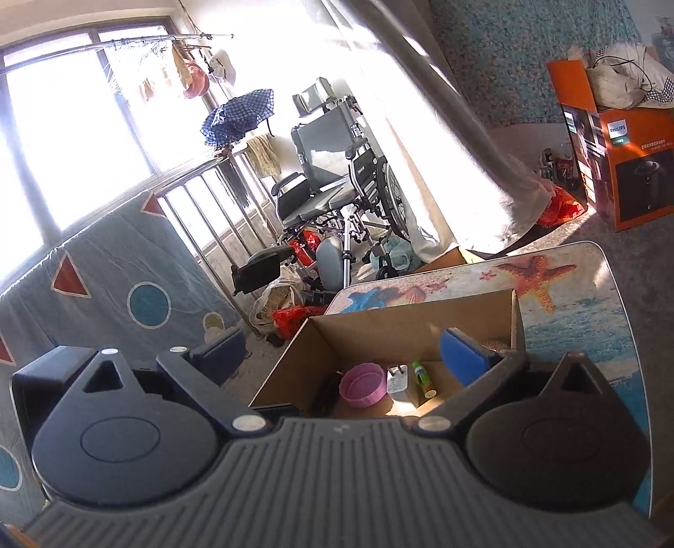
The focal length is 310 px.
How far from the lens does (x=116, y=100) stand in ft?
4.750

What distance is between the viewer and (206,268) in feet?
5.408

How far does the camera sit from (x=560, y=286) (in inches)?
16.72

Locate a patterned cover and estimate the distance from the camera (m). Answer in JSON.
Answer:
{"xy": [105, 286], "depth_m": 1.101}

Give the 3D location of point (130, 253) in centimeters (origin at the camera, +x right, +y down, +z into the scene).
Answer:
(-98.2, -2.2, 123.9)

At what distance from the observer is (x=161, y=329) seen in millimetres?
1285

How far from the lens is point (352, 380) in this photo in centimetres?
47.6

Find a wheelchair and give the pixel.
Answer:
(332, 185)

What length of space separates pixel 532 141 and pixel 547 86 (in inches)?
14.75

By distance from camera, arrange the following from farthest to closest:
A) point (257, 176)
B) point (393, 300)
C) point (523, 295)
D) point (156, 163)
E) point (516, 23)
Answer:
1. point (257, 176)
2. point (156, 163)
3. point (516, 23)
4. point (393, 300)
5. point (523, 295)

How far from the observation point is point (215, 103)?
6.927 ft

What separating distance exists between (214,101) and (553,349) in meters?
2.556

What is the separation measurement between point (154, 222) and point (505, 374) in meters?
1.642

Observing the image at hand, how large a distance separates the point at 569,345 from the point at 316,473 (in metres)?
0.433

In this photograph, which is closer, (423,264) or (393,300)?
(393,300)

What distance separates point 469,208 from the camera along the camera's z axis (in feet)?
4.032

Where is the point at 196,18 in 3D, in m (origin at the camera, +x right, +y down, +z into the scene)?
(-1.044, -1.731, 1.602)

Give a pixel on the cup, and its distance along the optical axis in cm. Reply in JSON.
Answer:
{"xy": [364, 384], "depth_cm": 46.3}

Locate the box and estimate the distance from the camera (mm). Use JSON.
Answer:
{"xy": [379, 329], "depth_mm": 451}

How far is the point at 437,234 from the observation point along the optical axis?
55.45 inches

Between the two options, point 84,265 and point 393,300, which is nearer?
point 393,300
